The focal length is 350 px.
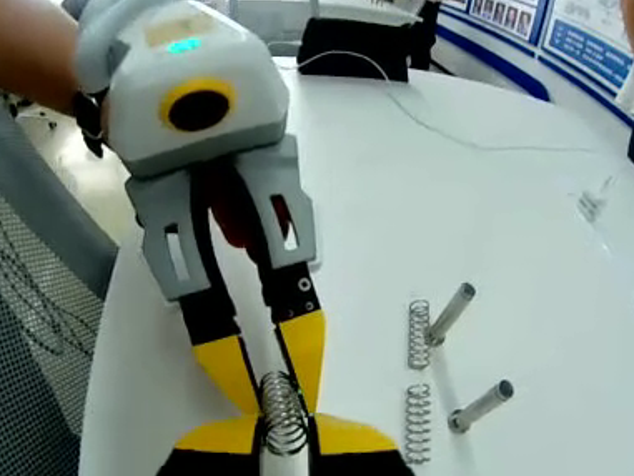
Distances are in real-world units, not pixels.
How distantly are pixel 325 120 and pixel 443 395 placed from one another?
386 millimetres

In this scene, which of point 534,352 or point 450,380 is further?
point 534,352

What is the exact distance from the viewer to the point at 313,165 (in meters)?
0.388

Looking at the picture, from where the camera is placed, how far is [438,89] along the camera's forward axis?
679 mm

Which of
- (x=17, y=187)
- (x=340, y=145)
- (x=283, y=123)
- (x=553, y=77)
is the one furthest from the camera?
(x=553, y=77)

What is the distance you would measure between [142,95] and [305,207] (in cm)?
8.7

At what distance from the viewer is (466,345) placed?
0.798 feet

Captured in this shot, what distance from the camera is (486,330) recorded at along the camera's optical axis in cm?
25.5

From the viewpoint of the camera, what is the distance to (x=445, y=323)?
22.6cm

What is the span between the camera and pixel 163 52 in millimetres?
98

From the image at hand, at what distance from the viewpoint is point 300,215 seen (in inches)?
6.27

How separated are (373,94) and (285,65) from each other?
203 mm

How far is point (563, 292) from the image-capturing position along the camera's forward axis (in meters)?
0.297

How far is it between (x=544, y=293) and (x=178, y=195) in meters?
0.330

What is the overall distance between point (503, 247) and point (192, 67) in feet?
1.103

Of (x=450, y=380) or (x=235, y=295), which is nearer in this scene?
(x=450, y=380)

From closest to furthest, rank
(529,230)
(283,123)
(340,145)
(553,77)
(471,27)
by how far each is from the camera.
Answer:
(283,123), (529,230), (340,145), (553,77), (471,27)

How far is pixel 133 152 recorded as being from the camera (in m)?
0.126

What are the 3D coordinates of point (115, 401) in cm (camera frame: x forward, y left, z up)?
(17.9, 12.6, -10.4)

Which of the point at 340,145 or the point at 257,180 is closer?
the point at 257,180

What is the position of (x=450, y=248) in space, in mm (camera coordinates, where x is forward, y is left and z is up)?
(317, -127, -9)

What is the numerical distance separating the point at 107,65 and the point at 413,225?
0.955ft

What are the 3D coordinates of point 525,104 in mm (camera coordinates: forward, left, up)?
(765, -557, 356)
